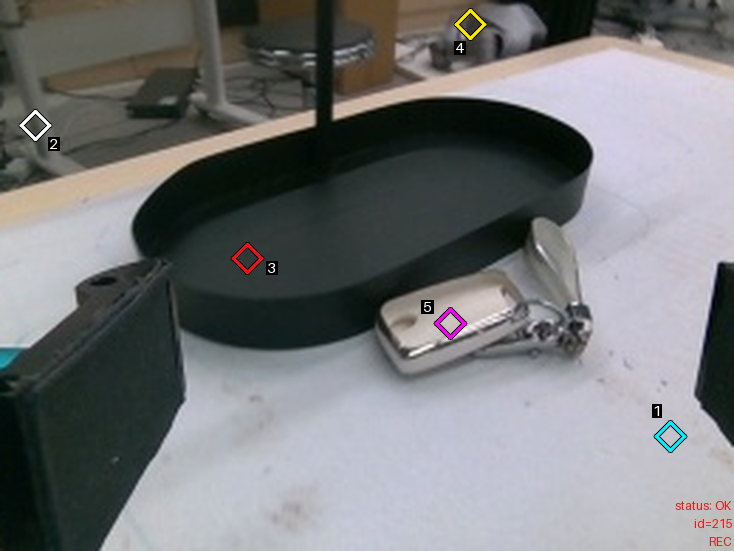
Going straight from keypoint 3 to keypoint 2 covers 165.2cm.
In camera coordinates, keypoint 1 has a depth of 24.1cm.
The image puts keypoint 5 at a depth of 26.8cm.
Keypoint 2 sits 169.2cm from the camera.
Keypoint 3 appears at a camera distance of 33.6cm.
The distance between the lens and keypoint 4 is 243.4cm.
